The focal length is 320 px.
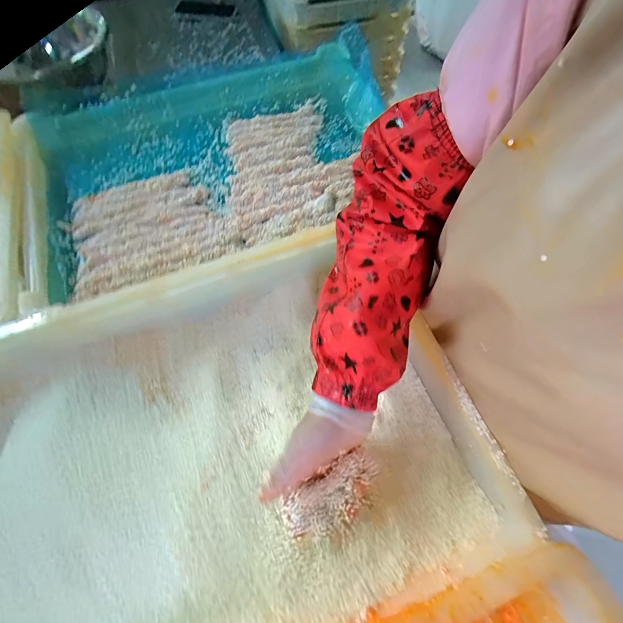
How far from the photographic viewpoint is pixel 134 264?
0.460 meters

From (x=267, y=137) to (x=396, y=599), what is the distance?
641 mm

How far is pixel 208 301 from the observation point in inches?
18.00

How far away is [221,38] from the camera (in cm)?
87.2

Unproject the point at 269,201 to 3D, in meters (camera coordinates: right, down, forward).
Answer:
(-0.065, -0.170, 0.502)

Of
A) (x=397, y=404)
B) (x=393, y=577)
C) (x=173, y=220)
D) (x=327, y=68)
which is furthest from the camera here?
(x=327, y=68)

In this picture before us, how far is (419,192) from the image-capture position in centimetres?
27.2

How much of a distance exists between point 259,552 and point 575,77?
0.440m

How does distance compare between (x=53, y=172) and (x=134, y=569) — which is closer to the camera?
(x=134, y=569)

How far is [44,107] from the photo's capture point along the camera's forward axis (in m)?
0.572

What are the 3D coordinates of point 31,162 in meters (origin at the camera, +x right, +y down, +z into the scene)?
(-0.434, -0.232, 0.502)

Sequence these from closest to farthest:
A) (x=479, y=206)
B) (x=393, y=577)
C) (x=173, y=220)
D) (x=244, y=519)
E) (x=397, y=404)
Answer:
1. (x=479, y=206)
2. (x=393, y=577)
3. (x=244, y=519)
4. (x=397, y=404)
5. (x=173, y=220)

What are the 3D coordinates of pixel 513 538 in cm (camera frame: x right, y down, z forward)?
(20.0, 22.5, 32.1)

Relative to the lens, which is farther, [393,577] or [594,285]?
[393,577]

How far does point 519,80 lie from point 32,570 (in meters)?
0.569

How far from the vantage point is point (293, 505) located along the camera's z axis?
0.328 metres

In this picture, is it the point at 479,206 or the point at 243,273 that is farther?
the point at 243,273

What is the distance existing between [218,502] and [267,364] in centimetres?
17.7

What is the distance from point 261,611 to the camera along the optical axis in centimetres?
29.7

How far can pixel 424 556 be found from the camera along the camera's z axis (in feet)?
1.039

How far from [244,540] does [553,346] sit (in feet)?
1.103

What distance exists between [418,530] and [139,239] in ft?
1.658

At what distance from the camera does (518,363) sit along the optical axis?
212 millimetres
